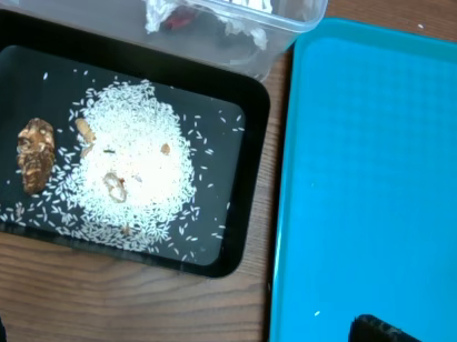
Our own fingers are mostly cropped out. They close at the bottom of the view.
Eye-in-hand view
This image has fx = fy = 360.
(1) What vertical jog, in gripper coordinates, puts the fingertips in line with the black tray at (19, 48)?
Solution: Up by 5.3 cm.
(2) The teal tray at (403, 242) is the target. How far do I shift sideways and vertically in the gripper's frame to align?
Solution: Right by 23.1 cm and down by 12.8 cm.
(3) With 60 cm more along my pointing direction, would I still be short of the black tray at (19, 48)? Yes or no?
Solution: No.
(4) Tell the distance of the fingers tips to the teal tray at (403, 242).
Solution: About 35.8 cm.
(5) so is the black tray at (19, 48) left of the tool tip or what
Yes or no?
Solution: Yes.
